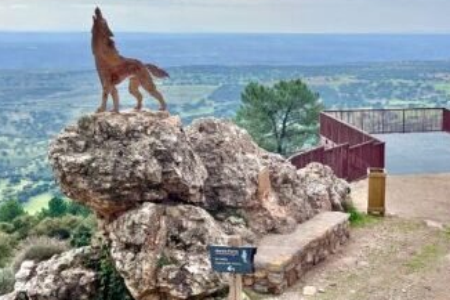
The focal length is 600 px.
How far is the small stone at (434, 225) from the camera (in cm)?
1239.1
